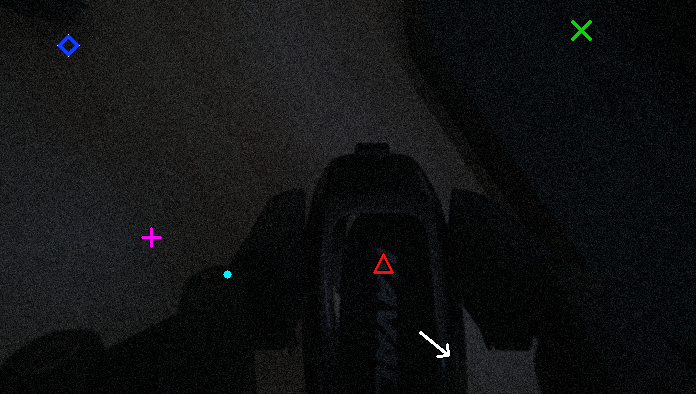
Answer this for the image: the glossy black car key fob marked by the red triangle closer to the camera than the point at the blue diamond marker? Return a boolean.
true
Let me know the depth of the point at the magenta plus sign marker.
185 mm
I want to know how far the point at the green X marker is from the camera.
216 mm
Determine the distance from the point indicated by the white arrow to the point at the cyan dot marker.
53 mm
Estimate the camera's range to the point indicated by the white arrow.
81 mm
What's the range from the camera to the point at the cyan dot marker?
70 mm
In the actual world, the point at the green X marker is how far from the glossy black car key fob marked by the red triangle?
220 mm
